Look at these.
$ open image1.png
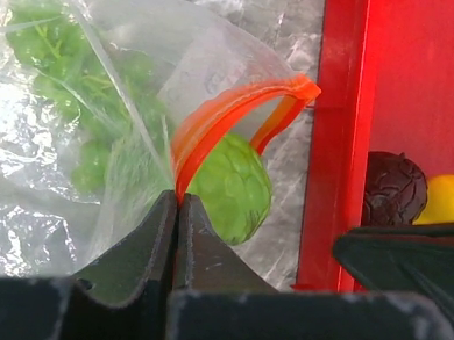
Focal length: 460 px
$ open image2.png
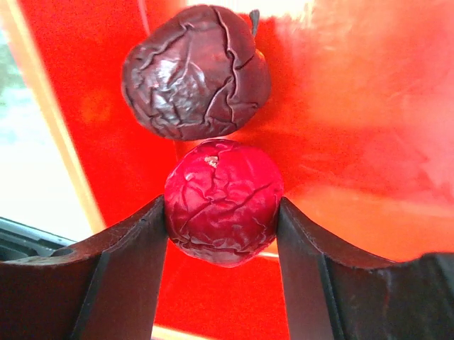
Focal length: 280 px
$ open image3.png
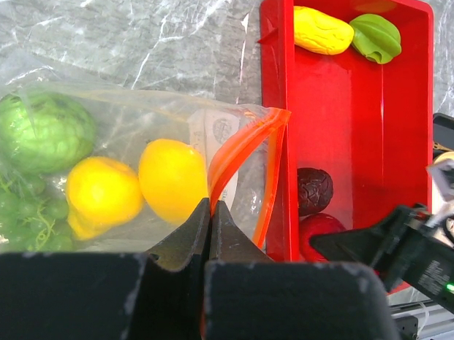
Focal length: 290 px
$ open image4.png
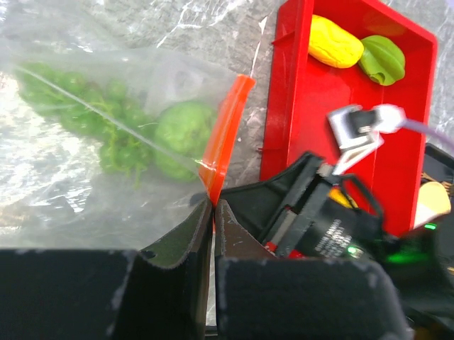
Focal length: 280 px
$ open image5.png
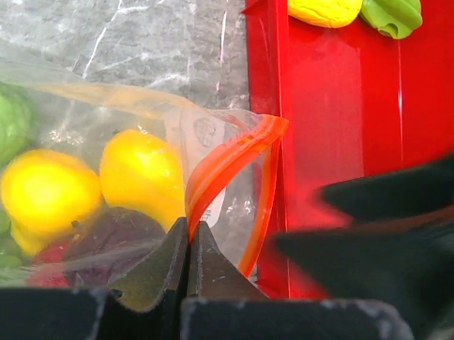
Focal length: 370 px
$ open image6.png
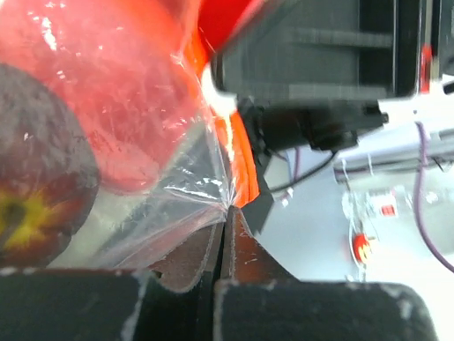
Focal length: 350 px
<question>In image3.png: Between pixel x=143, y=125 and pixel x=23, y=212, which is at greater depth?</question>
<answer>pixel x=143, y=125</answer>
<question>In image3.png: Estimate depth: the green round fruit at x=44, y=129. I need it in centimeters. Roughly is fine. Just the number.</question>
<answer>22</answer>
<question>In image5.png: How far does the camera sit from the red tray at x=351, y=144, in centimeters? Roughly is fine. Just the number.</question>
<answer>48</answer>
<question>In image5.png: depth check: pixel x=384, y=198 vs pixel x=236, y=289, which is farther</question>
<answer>pixel x=384, y=198</answer>
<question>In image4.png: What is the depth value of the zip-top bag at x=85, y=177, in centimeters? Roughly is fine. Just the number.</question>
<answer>29</answer>
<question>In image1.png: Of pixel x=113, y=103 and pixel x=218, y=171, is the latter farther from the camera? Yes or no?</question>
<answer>no</answer>
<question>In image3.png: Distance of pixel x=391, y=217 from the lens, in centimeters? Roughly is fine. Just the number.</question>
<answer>28</answer>
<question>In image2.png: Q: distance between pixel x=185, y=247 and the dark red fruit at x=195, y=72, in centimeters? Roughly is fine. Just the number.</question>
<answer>8</answer>
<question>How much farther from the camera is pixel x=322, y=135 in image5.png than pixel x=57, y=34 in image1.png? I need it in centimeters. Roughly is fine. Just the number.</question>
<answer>18</answer>
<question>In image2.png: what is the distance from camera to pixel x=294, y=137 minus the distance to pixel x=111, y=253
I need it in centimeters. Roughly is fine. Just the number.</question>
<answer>10</answer>
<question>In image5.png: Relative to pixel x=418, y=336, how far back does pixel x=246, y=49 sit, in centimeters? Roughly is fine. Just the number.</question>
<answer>26</answer>
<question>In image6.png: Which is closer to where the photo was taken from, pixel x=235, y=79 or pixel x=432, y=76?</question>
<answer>pixel x=235, y=79</answer>
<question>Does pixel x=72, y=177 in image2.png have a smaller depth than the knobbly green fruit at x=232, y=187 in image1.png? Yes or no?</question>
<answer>yes</answer>
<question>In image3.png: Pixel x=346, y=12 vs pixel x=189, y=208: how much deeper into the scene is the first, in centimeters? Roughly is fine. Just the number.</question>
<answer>18</answer>
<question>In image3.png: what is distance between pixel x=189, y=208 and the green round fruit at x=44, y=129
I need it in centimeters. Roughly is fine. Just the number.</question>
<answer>13</answer>
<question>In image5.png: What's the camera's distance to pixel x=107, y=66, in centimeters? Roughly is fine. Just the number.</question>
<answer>33</answer>
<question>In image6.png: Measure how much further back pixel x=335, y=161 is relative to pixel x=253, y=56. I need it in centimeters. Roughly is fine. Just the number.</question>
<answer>64</answer>
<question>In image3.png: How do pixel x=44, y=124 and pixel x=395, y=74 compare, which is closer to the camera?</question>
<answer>pixel x=44, y=124</answer>
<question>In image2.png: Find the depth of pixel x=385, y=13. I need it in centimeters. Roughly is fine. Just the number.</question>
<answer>13</answer>
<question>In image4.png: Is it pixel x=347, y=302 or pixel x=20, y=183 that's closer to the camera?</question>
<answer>pixel x=347, y=302</answer>
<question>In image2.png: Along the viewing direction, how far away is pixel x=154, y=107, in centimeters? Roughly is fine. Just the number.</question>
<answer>12</answer>
